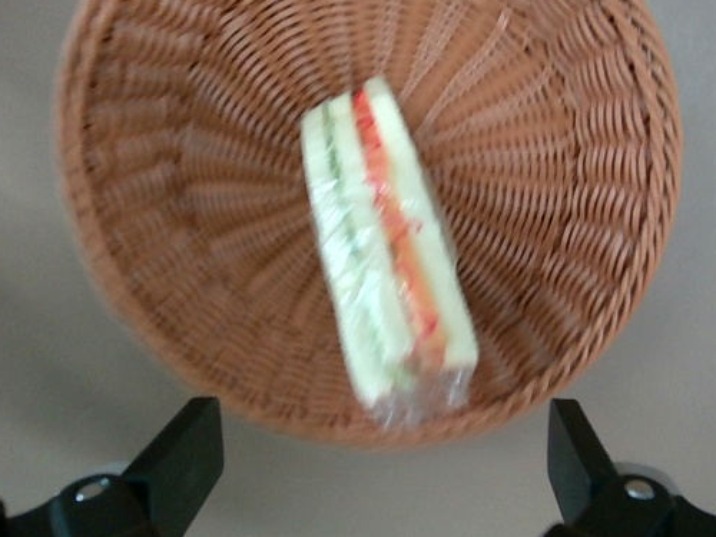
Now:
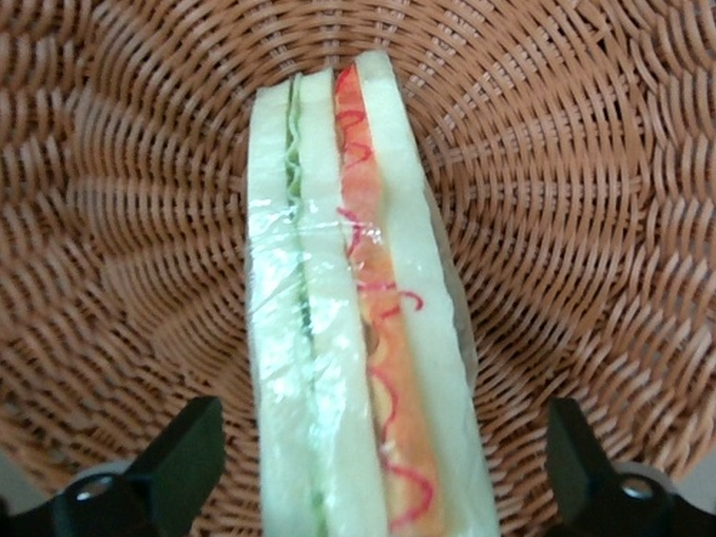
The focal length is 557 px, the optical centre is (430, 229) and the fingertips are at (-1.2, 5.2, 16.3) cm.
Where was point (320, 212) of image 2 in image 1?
[353, 183]
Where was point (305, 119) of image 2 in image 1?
[337, 126]
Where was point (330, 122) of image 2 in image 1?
[352, 127]
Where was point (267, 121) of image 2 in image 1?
[312, 132]
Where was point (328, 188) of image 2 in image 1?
[356, 168]
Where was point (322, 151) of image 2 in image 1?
[350, 146]
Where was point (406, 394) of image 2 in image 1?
[416, 275]
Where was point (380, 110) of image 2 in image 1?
[384, 116]
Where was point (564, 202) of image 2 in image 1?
[517, 163]
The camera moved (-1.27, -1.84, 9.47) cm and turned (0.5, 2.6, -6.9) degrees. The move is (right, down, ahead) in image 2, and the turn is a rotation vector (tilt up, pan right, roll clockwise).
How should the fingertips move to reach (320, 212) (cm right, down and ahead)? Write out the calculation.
Match in image 1: (353, 183)
Lens distortion: small
Without the rotation = (353, 183) rotated by (-0.5, -2.6, 6.9) degrees = (333, 177)
Disparity in y = 177 − 212 = -35 px
Pixels from centre = 177 − 229 = -52 px
Depth = (focal length × move down − pixels from centre × move ahead) ÷ disparity = (557 × (-1.84) − (-52) × 9.47) ÷ (-35) = (-1024.88 − (-492.44)) ÷ (-35) = -532.44 ÷ (-35) = 15.2 cm
Right of the camera = (x − centre x) × depth ÷ focal length = (320 − 430) × 15.2 ÷ 557 = -3.0 cm
Down from the camera = (y − centre y) × depth ÷ focal length = (212 − 229) × 15.2 ÷ 557 = -0.5 cm
Offset = (right, down, depth) − fingertips = (-3.0, -0.5, 15.2) − (-1.2, 5.2, 16.3) = (-1.8, -5.7, -1.1) cm
Between the fingers? no
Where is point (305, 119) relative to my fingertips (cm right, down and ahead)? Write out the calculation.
Match in image 1: (337, 126)
Lens distortion: small, but the shift is too small to rely on once the turn is undone
Depth ≈ 16.7 cm
Right of the camera = (x − centre x) × depth ÷ focal length = (305 − 430) × 16.7 ÷ 557 = -3.7 cm
Down from the camera = (y − centre y) × depth ÷ focal length = (119 − 229) × 16.7 ÷ 557 = -3.3 cm
Offset = (right, down, depth) − fingertips = (-3.7, -3.3, 16.7) − (-1.2, 5.2, 16.3) = (-2.5, -8.5, 0.4) cm
Between the fingers? no
